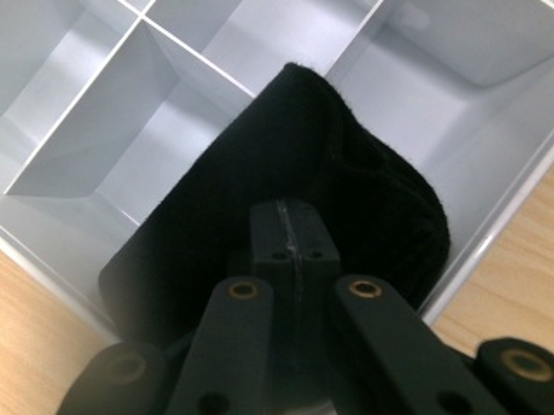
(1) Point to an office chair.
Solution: Not in view
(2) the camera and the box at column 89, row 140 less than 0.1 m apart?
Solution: Nope
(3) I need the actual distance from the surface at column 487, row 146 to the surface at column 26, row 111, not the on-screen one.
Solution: 0.203 m
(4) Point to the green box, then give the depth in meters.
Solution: Not in the image
